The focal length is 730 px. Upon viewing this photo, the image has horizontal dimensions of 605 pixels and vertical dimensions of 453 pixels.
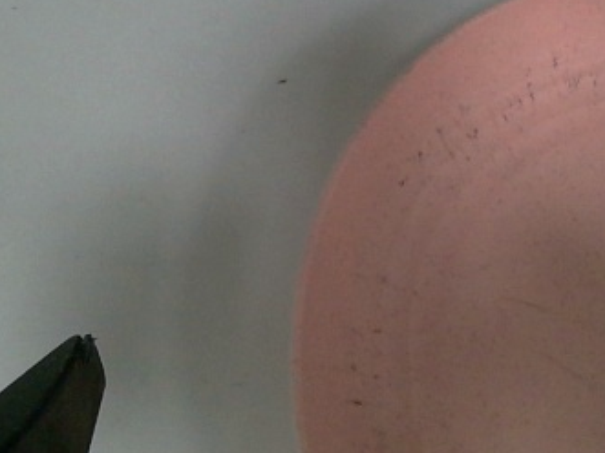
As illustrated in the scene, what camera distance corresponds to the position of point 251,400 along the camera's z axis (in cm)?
20.6

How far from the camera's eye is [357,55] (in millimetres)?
239

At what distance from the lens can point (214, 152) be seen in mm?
230

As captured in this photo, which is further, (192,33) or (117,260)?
(192,33)

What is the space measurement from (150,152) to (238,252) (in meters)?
0.044

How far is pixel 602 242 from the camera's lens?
21.0 cm

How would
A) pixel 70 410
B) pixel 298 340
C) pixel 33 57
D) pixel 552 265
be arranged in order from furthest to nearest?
pixel 33 57, pixel 552 265, pixel 298 340, pixel 70 410

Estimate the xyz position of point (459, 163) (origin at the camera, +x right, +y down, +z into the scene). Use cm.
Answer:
(4.6, -1.9, 21.2)

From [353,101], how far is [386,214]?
0.049 meters

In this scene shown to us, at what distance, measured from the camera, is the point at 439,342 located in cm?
20.1

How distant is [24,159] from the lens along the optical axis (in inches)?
9.13

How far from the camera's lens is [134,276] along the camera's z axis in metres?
0.218

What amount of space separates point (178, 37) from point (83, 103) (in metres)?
0.038

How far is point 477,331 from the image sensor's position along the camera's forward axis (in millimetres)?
203

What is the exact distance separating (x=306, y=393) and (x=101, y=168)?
0.100m

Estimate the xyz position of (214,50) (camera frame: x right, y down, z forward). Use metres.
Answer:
(-0.029, -0.059, 0.242)

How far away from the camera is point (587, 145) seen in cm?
21.8

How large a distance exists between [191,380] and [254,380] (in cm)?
1.8

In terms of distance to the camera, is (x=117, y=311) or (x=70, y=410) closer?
(x=70, y=410)

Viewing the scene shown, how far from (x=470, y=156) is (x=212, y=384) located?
99 millimetres

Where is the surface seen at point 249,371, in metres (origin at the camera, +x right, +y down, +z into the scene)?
(-0.015, 0.041, 0.208)

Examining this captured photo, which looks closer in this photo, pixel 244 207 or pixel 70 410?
pixel 70 410

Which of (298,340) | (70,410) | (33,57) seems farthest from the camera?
(33,57)
